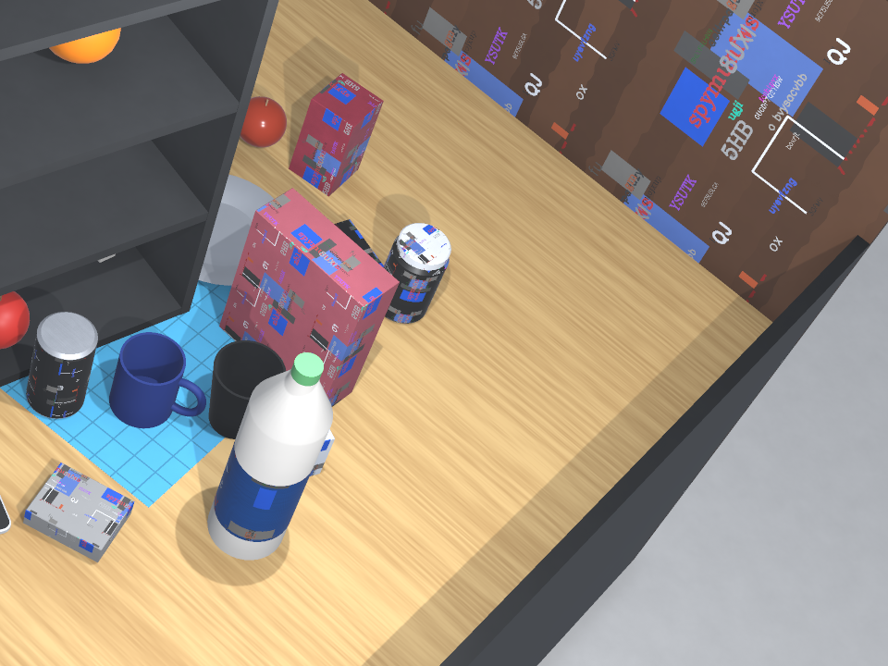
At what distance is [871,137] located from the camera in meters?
2.075

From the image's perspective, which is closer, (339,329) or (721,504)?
(339,329)

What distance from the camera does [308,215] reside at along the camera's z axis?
6.181 feet

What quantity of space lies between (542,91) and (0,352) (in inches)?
35.06

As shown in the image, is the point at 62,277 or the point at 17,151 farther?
the point at 62,277

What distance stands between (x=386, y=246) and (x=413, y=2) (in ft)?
1.473

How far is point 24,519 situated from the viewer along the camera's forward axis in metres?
1.777

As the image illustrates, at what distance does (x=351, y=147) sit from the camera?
2.169 meters

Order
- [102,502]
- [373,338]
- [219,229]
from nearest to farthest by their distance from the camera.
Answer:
1. [102,502]
2. [373,338]
3. [219,229]

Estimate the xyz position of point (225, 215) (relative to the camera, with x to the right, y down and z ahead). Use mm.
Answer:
(-284, -153, 2137)

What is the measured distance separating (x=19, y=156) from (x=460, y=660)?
652 millimetres

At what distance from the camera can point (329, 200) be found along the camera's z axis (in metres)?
2.215

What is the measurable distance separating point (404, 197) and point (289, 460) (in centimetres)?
66.3

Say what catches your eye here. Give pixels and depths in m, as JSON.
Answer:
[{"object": "can", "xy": [61, 364], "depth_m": 1.794}, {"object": "box", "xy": [79, 511], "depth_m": 1.781}]

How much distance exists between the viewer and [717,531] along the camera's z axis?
2.892m

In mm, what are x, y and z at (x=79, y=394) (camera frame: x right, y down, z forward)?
(-411, 69, 1855)

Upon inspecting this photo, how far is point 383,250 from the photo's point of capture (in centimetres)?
218.8

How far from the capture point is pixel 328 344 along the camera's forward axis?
1.900 metres
